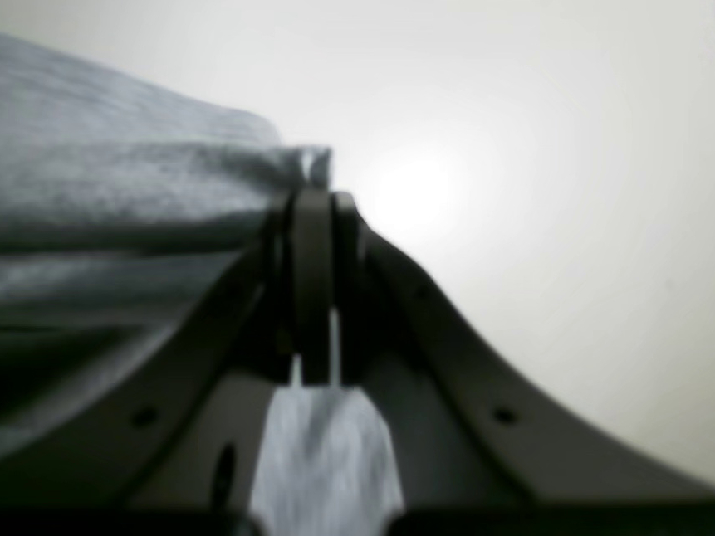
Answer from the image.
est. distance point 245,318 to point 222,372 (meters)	0.013
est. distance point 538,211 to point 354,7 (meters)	0.165
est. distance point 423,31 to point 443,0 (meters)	0.029
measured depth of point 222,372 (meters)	0.067
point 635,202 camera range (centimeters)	35.0
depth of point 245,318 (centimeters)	7.8
